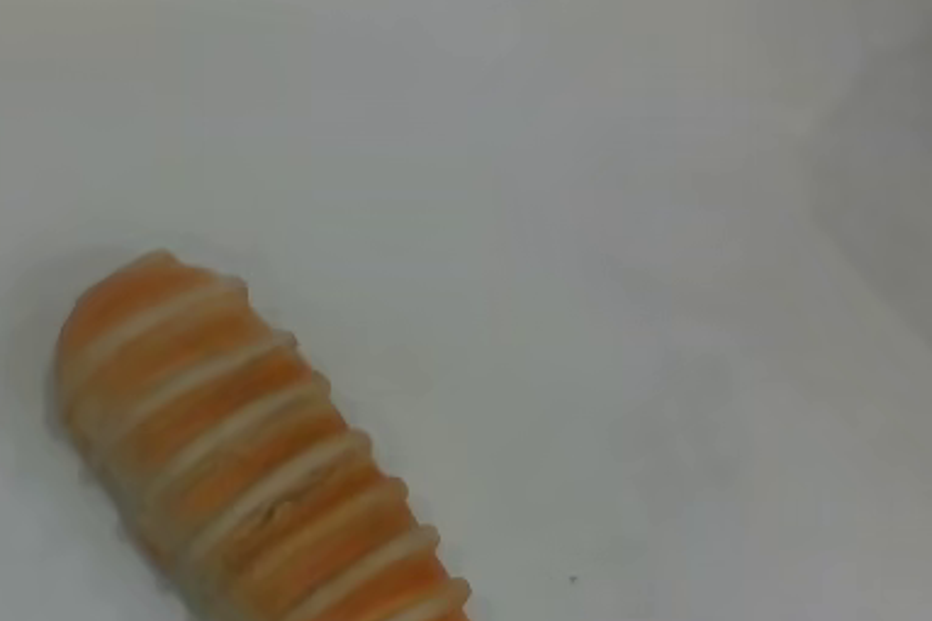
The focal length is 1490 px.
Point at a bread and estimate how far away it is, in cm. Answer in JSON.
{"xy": [261, 498], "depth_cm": 30.6}
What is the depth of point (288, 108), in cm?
38.6
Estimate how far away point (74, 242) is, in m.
0.359
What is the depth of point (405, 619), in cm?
30.8
